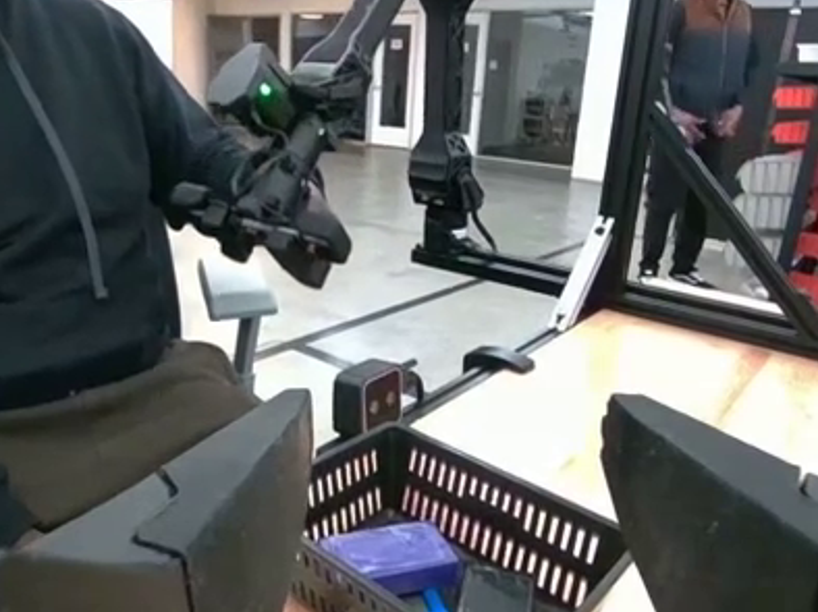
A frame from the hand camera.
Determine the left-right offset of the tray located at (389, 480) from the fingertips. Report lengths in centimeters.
left 1.0
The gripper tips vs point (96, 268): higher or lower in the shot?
lower
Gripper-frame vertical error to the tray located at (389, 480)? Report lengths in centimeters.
down 17.7
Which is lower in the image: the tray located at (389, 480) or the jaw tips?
the tray located at (389, 480)
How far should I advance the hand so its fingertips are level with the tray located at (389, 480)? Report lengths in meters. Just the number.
0.231
